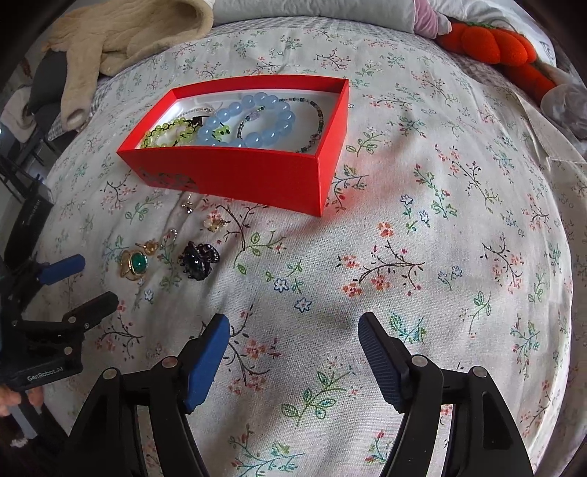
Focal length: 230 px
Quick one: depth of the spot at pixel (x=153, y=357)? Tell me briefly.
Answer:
122 millimeters or so.
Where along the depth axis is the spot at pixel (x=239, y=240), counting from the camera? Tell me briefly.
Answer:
Roughly 146 millimeters.
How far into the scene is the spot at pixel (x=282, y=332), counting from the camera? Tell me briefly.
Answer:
Estimated at 126 millimeters.
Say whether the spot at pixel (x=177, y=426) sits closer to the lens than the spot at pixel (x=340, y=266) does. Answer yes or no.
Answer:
Yes
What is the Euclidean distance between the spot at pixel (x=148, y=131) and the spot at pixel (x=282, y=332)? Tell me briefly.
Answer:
Around 205 millimeters.
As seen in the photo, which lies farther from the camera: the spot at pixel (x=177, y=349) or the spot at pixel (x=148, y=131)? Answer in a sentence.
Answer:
It's the spot at pixel (x=148, y=131).
